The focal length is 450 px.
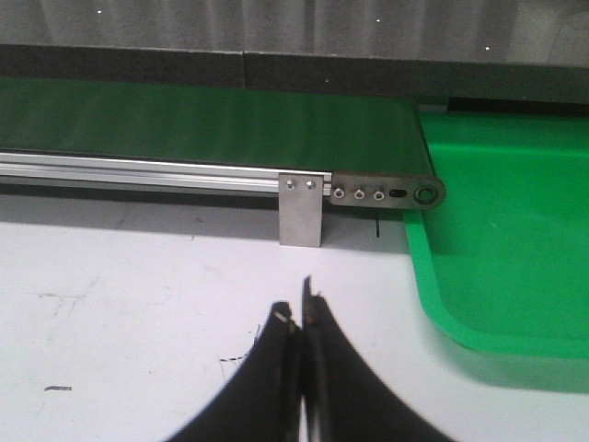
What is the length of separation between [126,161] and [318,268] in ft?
0.55

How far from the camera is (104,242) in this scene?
14.64 inches

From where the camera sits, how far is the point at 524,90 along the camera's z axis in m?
0.47

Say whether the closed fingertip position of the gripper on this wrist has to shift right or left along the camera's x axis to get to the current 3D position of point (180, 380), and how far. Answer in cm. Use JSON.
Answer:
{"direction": "left", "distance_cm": 6.9}

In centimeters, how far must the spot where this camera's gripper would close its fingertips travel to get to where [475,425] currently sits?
18.4

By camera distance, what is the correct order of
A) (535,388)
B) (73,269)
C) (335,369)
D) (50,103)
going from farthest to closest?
(50,103), (73,269), (535,388), (335,369)

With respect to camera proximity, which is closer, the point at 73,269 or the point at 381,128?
the point at 73,269

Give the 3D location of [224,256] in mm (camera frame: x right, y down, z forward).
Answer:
(-54, 37, 360)

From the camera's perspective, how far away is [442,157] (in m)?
0.49

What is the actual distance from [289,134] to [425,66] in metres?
0.19

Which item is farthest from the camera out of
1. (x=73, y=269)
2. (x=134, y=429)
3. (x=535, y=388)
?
(x=73, y=269)

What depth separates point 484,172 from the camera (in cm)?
46.6

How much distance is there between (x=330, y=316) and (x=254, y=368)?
0.088ft

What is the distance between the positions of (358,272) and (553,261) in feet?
0.50

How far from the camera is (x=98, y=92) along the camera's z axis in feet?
1.45

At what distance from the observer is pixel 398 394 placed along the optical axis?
0.26 meters

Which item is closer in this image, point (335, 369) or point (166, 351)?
point (335, 369)

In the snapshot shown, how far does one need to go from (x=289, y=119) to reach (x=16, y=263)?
0.812ft

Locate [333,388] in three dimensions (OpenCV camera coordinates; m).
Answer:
(0.007, 0.029, 0.074)

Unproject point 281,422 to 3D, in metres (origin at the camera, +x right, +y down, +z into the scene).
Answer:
(-0.001, 0.030, 0.066)

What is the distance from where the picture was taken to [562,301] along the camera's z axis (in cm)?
32.1

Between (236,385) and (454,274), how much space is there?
0.974 ft

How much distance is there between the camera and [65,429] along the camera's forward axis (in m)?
0.24

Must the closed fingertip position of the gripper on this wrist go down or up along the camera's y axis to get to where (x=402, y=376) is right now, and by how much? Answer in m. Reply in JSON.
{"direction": "down", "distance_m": 0.067}

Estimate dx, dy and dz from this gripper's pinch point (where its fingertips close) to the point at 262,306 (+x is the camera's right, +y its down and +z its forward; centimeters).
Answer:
(-2.3, 3.5, 20.1)

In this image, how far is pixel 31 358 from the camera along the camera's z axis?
0.28m

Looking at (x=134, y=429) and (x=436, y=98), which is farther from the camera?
(x=436, y=98)
